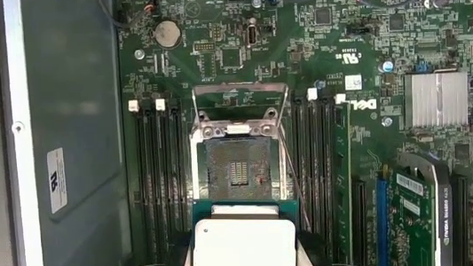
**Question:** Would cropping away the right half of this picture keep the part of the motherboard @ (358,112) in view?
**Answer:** no

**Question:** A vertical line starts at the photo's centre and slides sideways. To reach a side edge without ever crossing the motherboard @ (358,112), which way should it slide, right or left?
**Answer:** left

